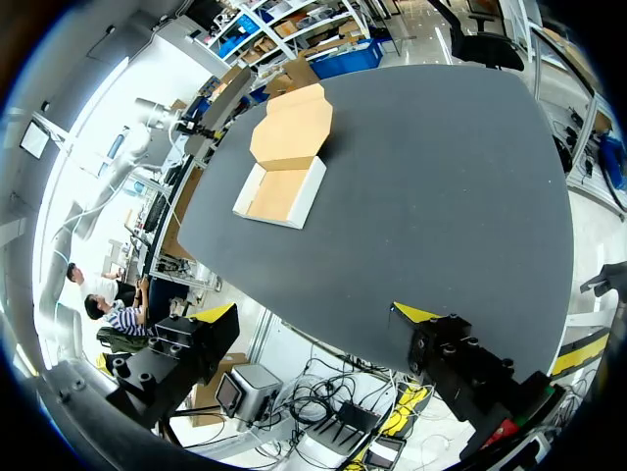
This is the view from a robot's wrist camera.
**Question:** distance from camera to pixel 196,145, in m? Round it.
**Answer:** 1.6

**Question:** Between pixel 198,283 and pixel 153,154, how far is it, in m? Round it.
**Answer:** 2.2

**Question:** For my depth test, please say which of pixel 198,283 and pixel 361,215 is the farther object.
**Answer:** pixel 198,283

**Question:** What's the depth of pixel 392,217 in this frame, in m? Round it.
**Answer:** 0.3

